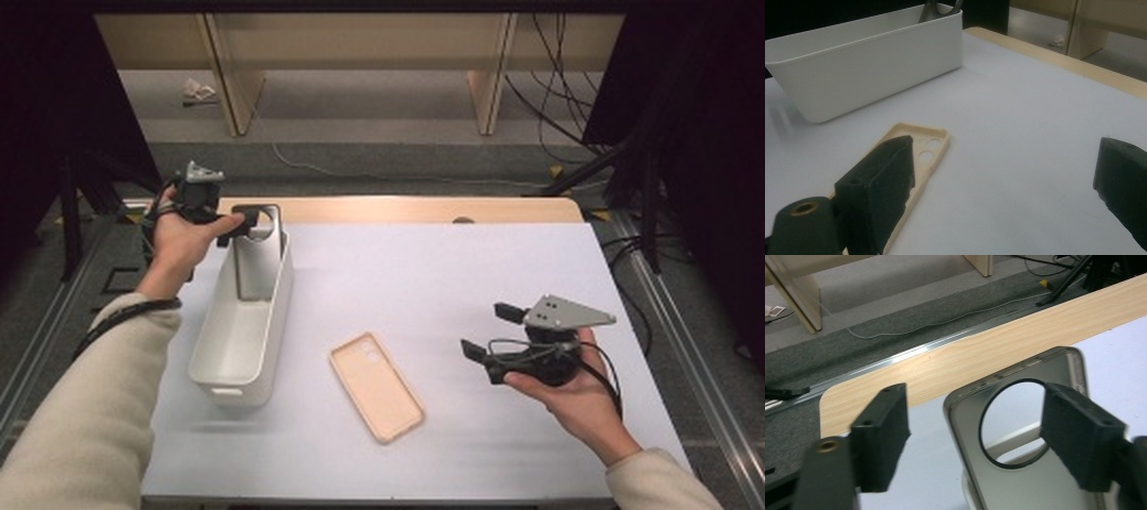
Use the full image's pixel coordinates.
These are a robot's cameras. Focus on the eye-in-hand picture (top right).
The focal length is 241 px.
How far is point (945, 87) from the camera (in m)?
0.389
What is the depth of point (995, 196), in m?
0.236
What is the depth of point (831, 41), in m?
0.358
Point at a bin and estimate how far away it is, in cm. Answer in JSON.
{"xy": [866, 66], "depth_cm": 32.4}
